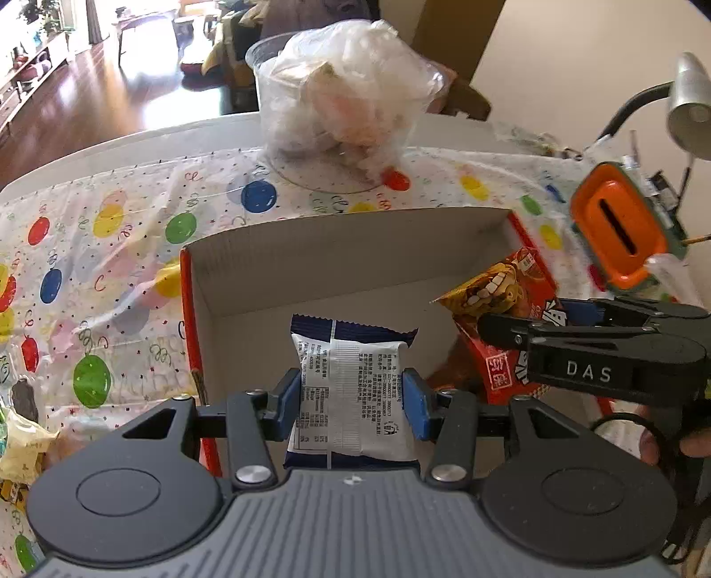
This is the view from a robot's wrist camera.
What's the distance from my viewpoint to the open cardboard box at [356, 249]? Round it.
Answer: approx. 0.27 metres
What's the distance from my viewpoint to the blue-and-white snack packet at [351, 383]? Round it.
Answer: approx. 0.14 metres
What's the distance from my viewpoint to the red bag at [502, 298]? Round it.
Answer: approx. 0.19 metres
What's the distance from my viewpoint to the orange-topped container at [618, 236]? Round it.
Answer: approx. 0.37 metres
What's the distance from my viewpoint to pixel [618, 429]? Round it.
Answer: approx. 0.30 metres
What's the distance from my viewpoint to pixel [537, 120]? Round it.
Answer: approx. 0.79 metres
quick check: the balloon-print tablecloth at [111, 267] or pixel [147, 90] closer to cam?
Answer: the balloon-print tablecloth at [111, 267]
